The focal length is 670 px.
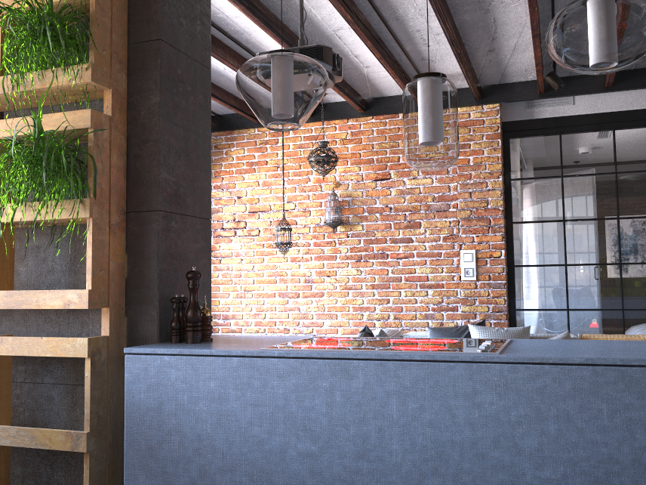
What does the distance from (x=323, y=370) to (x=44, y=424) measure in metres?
1.30

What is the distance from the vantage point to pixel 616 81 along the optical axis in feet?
17.6

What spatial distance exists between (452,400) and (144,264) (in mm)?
1282

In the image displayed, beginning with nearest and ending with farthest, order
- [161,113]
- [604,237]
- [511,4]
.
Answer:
[161,113]
[511,4]
[604,237]

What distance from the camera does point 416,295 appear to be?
584 centimetres

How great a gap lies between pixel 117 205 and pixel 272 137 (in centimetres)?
395

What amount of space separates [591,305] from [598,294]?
4.4 inches

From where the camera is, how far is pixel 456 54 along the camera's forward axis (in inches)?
180

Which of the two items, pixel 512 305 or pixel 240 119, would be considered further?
pixel 240 119

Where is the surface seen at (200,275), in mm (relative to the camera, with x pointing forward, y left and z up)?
(2491, 456, -122)

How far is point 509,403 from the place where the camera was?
6.21 ft

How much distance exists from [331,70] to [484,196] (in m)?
2.54

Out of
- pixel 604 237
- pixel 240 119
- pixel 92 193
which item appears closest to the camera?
pixel 92 193

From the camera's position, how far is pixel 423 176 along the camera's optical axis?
5885 millimetres

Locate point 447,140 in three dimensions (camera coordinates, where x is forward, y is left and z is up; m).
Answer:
(2.32, -0.43, 0.36)

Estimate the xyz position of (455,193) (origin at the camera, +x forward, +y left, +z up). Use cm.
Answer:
(578, -114, 43)

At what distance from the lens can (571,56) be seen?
2199 millimetres

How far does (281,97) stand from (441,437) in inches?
52.4

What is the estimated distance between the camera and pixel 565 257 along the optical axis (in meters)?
5.63

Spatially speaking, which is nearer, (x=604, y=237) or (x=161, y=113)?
(x=161, y=113)

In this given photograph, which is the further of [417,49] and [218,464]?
[417,49]

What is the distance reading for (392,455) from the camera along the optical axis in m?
1.99

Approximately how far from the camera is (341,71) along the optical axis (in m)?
3.72
